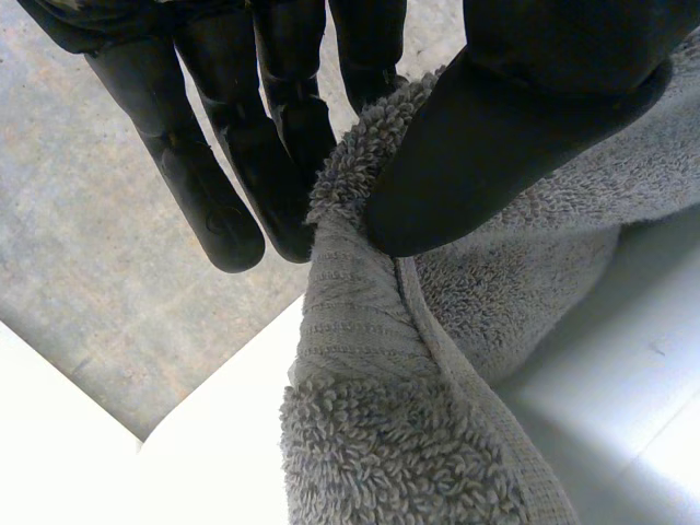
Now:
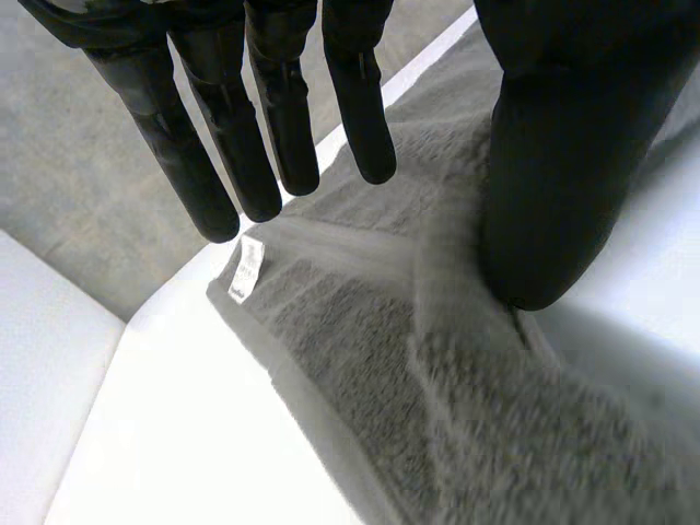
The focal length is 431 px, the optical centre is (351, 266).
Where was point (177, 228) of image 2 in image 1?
[200, 344]
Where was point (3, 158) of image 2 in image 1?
[46, 282]
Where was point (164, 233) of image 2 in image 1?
[187, 350]
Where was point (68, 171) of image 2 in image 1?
[102, 292]
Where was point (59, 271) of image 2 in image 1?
[83, 388]
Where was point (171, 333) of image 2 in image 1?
[185, 469]
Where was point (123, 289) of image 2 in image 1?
[142, 405]
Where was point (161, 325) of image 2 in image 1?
[176, 455]
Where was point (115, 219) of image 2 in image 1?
[141, 337]
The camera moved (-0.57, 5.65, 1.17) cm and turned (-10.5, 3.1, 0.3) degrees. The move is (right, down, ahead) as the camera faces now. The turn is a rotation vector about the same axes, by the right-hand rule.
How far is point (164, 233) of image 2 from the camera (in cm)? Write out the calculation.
In image 1: (187, 350)
Lens distortion: small
Without the rotation = (187, 350) rotated by (10.5, -3.1, -0.3) degrees = (163, 272)
Disparity in y = 272 - 233 = 39 px
Pixels from centre = 272 - 266 = 6 px
Depth = (focal length * move down - pixels from centre * move ahead) / disparity = (431 * 5.65 - 6 * 1.17) / 39 = (2435.15 - 7.02) / 39 = 2428.13 / 39 = 62.3 cm
